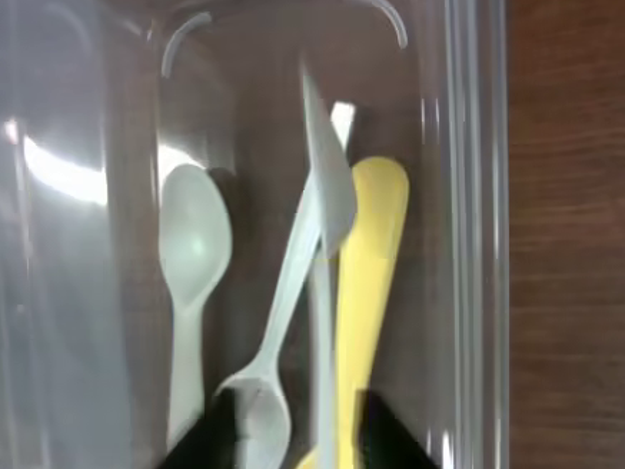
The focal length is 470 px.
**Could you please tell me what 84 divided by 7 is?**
It is 12

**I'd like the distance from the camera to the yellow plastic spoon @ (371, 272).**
Along the camera's viewing axis, the yellow plastic spoon @ (371, 272) is 0.167 metres out.

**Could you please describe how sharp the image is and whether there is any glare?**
The image is rather soft and blurry, with bright glare on the left side.

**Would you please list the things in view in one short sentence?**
There are white spoons and a yellow utensil in a clear plastic container on a brown wood-grain surface, with dark gripper tips at the bottom edge.

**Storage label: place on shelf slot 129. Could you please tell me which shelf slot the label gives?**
Slot 129

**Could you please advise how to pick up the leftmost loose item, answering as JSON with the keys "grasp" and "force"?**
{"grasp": "pinch across the narrow handle", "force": "gentle"}

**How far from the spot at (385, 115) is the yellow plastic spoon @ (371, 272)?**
The straight-line distance between the yellow plastic spoon @ (371, 272) and the spot at (385, 115) is 0.059 metres.

